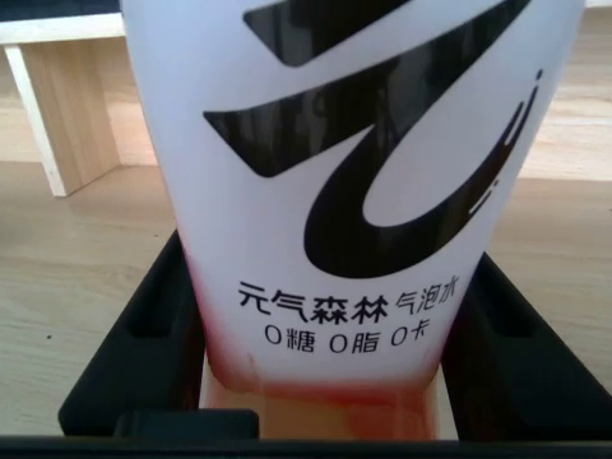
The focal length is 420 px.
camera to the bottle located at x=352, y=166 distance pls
5.6 cm

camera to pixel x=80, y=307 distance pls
27.5 cm

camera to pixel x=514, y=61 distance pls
5.3 cm

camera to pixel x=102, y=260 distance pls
32.6 cm

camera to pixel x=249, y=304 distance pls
7.3 cm

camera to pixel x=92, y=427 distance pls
6.3 cm

